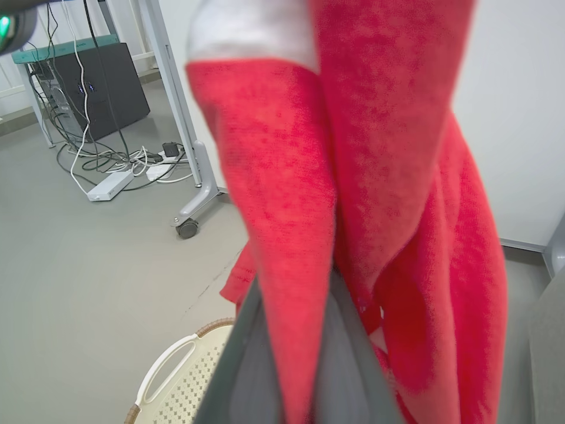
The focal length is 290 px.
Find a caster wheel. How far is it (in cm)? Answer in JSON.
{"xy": [189, 227], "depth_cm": 85.9}
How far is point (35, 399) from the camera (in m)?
0.518
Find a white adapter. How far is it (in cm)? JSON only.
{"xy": [103, 193], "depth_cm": 110.1}
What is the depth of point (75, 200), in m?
1.122
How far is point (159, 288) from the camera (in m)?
0.726
